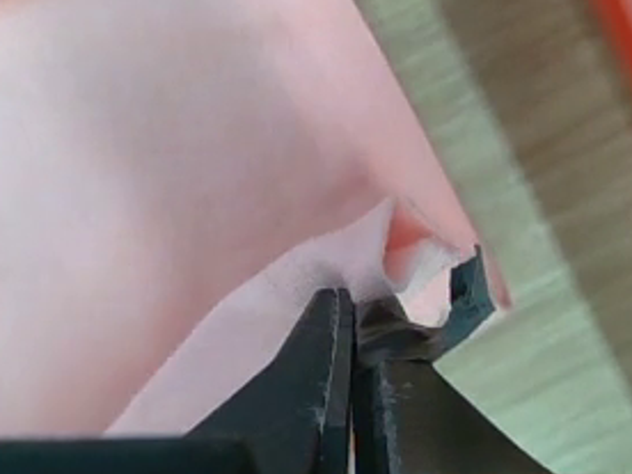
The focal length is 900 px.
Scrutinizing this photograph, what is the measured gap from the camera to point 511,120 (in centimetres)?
20.7

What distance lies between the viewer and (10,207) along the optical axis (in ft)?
0.730

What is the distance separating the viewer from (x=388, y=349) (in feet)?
0.387

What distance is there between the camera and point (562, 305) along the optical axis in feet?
0.700

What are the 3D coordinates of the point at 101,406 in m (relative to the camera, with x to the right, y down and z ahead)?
(-0.053, 0.042, 0.229)

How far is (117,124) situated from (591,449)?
14.0cm

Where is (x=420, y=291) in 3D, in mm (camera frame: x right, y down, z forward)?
(18, 9, 156)

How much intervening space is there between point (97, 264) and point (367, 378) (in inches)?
5.14

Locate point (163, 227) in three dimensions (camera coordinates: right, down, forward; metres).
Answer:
(-0.036, -0.002, 0.220)

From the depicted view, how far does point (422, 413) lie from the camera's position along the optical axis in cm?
9.5

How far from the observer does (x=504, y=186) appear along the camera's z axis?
210 mm

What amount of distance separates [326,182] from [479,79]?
43 millimetres

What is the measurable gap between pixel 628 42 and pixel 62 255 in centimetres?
14.7

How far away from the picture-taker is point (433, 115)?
0.208 meters

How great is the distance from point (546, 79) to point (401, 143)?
0.120 feet

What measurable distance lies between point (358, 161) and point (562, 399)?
0.252ft

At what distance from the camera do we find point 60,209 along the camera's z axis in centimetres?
22.1

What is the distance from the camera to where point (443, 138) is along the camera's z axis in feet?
0.686
